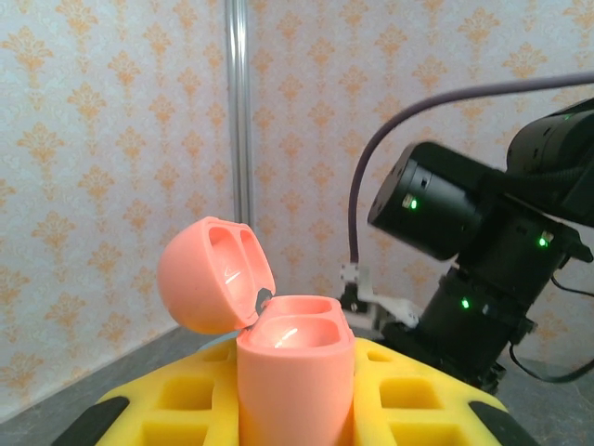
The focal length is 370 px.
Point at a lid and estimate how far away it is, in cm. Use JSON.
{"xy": [213, 269], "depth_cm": 5.9}
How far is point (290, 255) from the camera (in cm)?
85.3
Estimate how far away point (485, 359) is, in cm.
23.7
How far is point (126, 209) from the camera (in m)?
0.629
